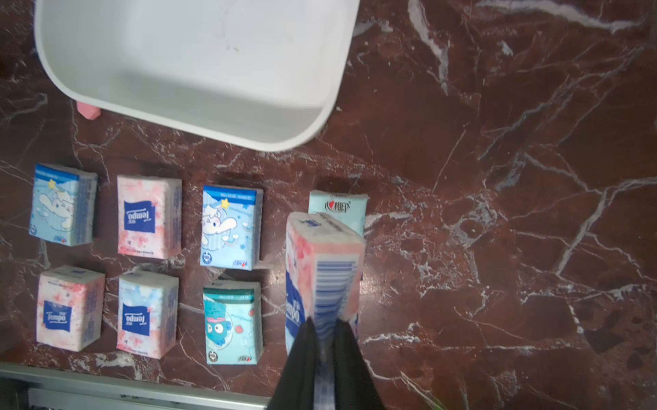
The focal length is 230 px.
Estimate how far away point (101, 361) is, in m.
0.282
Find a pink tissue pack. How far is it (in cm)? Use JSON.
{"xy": [321, 255], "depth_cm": 8.2}
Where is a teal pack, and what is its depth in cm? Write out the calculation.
Pixel: (337, 206)
Endpoints: (308, 208), (365, 215)
Size in the image = sqrt((365 - 308)^2 + (215 - 208)^2) = 57 px
True size: about 5.1 cm
Depth = focal length * true size / size in the image = 230 * 5.1 / 57 = 20.6 cm
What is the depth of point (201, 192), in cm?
24.8
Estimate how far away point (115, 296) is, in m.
0.272
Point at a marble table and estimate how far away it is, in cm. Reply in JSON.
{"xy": [498, 177], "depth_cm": 21.5}
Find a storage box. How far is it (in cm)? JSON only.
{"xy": [195, 52], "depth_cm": 23.0}
